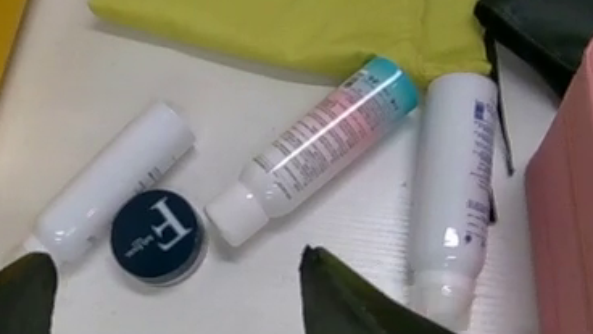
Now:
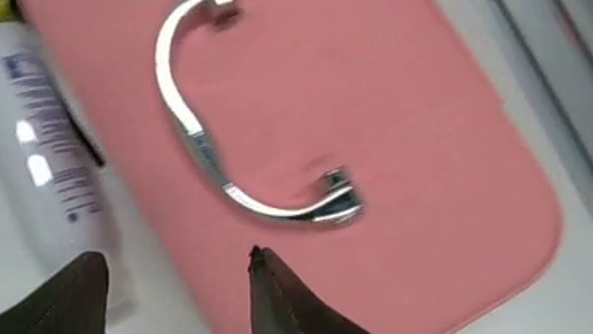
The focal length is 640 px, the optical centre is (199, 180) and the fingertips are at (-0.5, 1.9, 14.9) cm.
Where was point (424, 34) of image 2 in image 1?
out of view
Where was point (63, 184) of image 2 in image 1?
[474, 211]
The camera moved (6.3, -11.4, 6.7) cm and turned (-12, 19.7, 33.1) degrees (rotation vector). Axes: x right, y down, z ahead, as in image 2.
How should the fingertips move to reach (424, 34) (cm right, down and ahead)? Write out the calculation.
Match in image 1: out of view, so can't triangulate
Estimated depth ≈ 21.4 cm
Right of the camera = (x - centre x) × depth / focal length = (424 - 199) × 21.4 / 640 = 7.5 cm
Down from the camera = (y - centre y) × depth / focal length = (34 - 180) × 21.4 / 640 = -4.9 cm
From the fingertips = (right, down, depth) - fingertips = (7.5, -4.9, 21.4) - (-0.5, 1.9, 14.9) = (8.0, -6.8, 6.5) cm
Between the fingers? no
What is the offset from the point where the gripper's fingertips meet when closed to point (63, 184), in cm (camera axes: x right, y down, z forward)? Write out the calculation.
Match in image 1: (474, 211)
Lens distortion: small
Corrected for the turn = (474, 211) rotated by (12, -19.7, -33.1) degrees = (191, -4)
Parallax in y = -4 - 184 = -188 px
Pixels from centre = -4 - 180 = -184 px
Depth = (focal length × move down - pixels from centre × move ahead) / parallax = (640 × (-11.4) - (-184) × 6.7) / (-188) = (-7296 - (-1232.8)) / (-188) = -6063.2 / (-188) = 32.3 cm
Right of the camera = (x - centre x) × depth / focal length = (63 - 199) × 32.3 / 640 = -6.9 cm
Down from the camera = (y - centre y) × depth / focal length = (184 - 180) × 32.3 / 640 = 0.2 cm
From the fingertips = (right, down, depth) - fingertips = (-6.9, 0.2, 32.3) - (-0.5, 1.9, 14.9) = (-6.4, -1.7, 17.4) cm
Between the fingers? no
